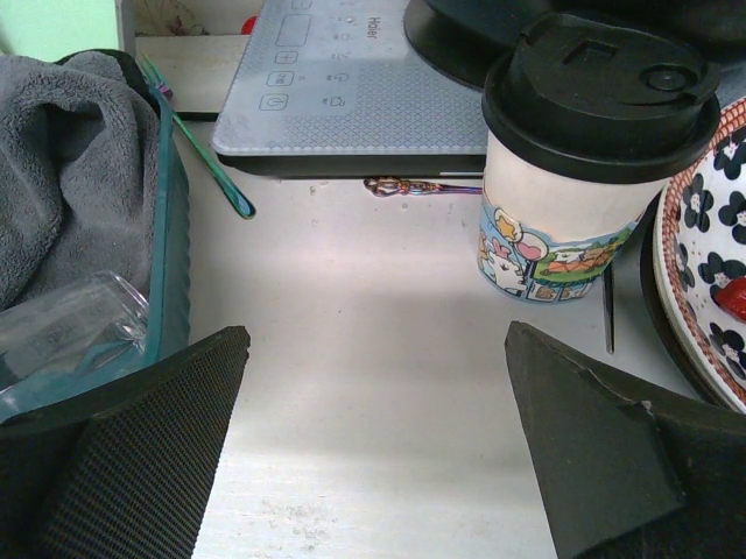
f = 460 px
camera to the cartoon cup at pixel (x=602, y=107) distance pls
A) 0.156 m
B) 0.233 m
A
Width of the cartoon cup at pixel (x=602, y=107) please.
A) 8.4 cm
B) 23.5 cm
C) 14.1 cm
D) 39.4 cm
A
